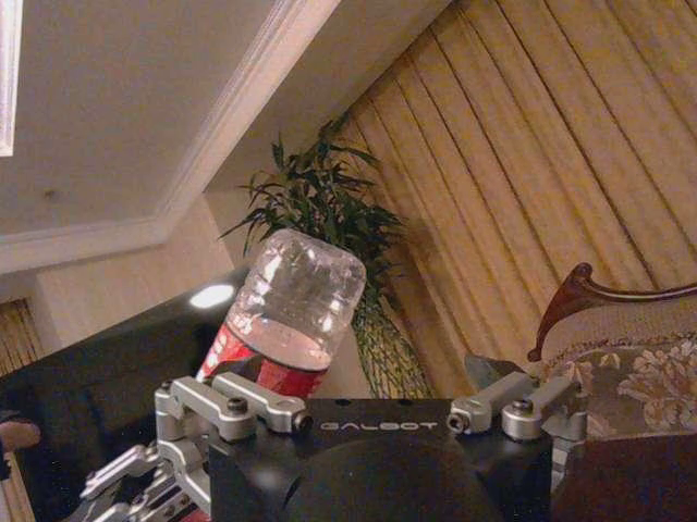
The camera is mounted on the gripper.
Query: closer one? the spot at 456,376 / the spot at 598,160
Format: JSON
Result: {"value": "spot at 598,160"}
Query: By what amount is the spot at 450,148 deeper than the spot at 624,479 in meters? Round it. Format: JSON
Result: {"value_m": 2.0}
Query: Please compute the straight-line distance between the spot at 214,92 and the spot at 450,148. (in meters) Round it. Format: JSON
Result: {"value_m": 1.4}
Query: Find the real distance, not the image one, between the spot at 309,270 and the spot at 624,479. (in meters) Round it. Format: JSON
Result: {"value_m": 0.4}
